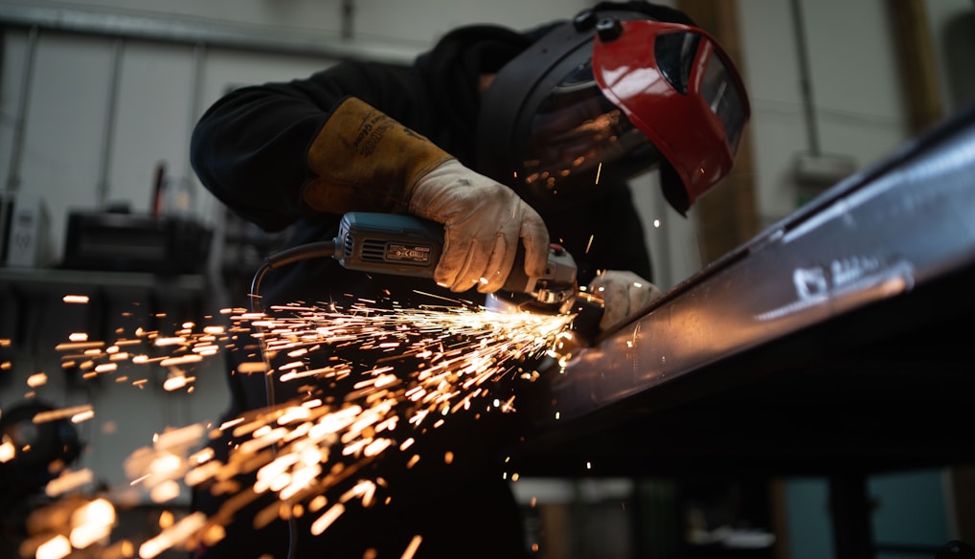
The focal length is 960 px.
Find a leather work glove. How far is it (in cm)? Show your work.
Location: (423, 190)
Edges: (318, 132), (544, 267)
Apparent size = √((544 − 318)² + (267 − 132)²) = 263 px
Physical size ≈ 27.8 cm
Distance from the camera = focal length × physical size ÷ apparent size = 960 × 27.8 ÷ 263 = 101.5 cm
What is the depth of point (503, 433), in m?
1.176
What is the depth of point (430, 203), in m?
0.986
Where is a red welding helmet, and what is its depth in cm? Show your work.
Location: (614, 109)
Edges: (480, 124), (745, 96)
Apparent size = √((745 − 480)² + (124 − 96)²) = 266 px
Physical size ≈ 33.4 cm
Distance from the camera = focal length × physical size ÷ apparent size = 960 × 33.4 ÷ 266 = 120.5 cm
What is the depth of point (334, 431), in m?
1.087
